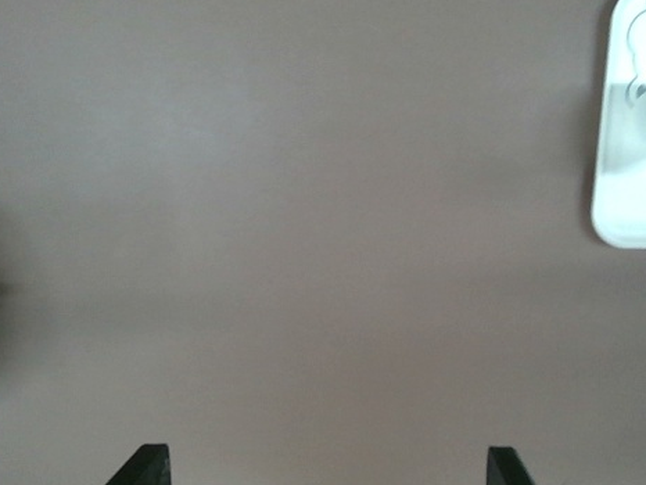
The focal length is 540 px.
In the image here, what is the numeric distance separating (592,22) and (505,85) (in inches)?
3.39

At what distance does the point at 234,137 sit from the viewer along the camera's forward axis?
493 millimetres

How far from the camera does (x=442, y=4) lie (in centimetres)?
45.3

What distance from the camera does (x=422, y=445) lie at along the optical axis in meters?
0.527

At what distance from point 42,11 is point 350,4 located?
0.267 meters

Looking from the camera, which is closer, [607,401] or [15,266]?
[607,401]

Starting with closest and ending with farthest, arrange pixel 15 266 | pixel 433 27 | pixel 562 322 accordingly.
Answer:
pixel 433 27
pixel 562 322
pixel 15 266

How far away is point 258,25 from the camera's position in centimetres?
47.3

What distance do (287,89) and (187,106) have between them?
9.1 centimetres

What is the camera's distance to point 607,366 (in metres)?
0.491

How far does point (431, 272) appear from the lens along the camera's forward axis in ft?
1.622

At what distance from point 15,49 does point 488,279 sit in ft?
1.543

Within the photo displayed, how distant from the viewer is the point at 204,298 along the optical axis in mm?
524

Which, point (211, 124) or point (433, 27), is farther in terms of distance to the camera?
point (211, 124)

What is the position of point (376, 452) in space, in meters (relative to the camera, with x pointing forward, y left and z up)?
(0.534, -0.054, -0.214)

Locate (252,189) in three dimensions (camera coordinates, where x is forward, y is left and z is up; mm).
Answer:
(499, 63, 48)

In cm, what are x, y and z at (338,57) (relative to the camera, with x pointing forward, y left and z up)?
(47.0, -1.4, 15.9)

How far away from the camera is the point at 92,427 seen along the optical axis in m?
0.563

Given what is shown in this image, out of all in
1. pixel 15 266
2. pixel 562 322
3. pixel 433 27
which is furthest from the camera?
pixel 15 266

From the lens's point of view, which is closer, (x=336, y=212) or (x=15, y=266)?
(x=336, y=212)

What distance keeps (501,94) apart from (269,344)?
1.026ft

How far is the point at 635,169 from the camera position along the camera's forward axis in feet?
1.485

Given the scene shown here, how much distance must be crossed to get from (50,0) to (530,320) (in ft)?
1.686
